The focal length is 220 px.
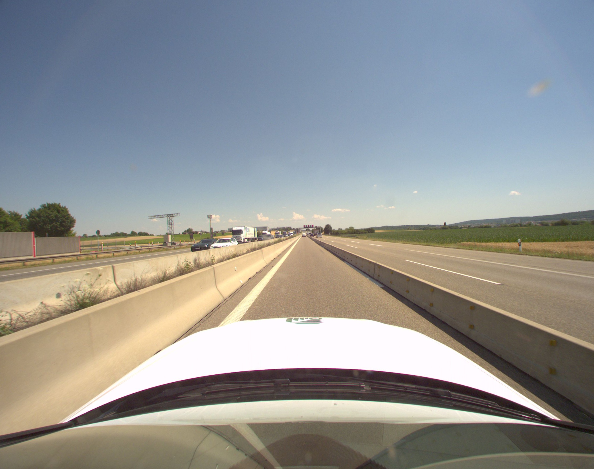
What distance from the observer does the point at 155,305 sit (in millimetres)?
3060

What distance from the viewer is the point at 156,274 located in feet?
24.7

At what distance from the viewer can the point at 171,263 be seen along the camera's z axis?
27.9ft

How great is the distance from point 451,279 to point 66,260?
29.8 metres

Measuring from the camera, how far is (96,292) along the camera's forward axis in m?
4.95

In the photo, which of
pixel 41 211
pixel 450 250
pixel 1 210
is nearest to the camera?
pixel 450 250

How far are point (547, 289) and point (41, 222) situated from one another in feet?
238

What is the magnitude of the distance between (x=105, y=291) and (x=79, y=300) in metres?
0.44

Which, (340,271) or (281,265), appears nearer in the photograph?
(340,271)

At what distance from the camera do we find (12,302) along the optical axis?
3.84 m

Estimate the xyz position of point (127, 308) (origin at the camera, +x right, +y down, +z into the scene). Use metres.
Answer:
(-2.04, 0.88, 2.61)

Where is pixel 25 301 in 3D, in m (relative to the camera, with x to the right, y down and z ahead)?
(-5.00, 1.23, 4.03)

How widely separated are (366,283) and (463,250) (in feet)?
53.0

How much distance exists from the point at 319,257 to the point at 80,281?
1142 cm

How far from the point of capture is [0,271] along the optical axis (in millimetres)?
15524

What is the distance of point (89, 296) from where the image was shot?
4755mm

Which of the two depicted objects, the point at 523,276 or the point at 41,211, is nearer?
the point at 523,276

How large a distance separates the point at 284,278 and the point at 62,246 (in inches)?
1386

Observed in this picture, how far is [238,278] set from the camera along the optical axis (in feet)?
22.0

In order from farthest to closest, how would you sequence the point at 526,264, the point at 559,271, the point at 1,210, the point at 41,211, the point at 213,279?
the point at 41,211
the point at 1,210
the point at 526,264
the point at 559,271
the point at 213,279

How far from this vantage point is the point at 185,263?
8993 mm

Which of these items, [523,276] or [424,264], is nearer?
[523,276]

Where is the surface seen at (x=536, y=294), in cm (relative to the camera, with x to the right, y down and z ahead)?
(578, 147, 545)
